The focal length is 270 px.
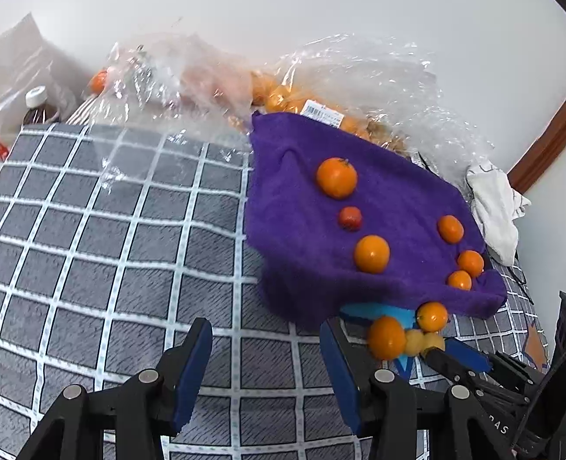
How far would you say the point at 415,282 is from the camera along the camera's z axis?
0.678 feet

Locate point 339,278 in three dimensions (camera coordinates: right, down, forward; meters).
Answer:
(0.037, 0.032, 0.171)

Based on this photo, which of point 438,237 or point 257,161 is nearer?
point 257,161

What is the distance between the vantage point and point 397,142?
386mm

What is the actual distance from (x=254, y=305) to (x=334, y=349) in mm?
103

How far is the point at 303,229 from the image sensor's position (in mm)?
192

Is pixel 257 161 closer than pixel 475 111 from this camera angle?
Yes

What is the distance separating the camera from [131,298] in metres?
0.15

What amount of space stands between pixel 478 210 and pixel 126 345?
0.56m

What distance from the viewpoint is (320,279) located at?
0.17 meters

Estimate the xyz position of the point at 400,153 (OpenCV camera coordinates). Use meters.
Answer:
(0.185, -0.123, 0.384)

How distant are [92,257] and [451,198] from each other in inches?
18.96

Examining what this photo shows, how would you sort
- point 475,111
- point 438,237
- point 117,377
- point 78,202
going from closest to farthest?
point 117,377
point 78,202
point 438,237
point 475,111

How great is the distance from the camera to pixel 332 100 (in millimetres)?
374

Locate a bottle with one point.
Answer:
(37,106)

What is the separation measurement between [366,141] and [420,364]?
0.898 feet

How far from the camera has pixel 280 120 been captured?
0.934 ft

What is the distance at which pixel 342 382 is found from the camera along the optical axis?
0.228 ft
